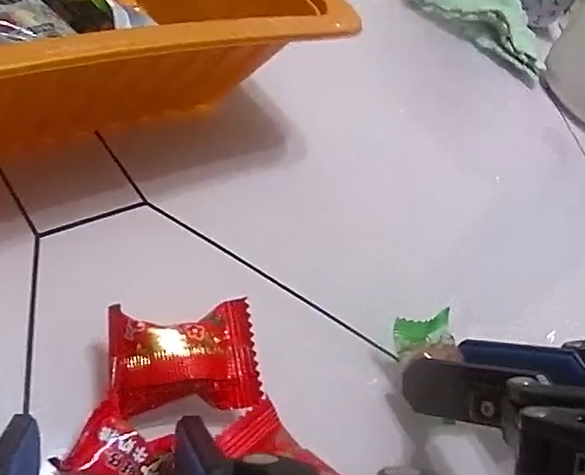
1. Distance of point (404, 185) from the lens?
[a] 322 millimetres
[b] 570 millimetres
a
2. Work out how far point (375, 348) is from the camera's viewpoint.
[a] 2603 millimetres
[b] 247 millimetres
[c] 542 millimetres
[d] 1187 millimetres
b
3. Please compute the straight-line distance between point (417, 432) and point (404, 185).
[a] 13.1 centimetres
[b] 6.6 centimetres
a
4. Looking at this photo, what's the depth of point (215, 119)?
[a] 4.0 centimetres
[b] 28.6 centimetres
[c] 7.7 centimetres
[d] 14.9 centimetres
b
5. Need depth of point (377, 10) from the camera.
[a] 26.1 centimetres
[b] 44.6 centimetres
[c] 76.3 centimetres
b
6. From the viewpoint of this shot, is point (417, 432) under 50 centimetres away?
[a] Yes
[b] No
a
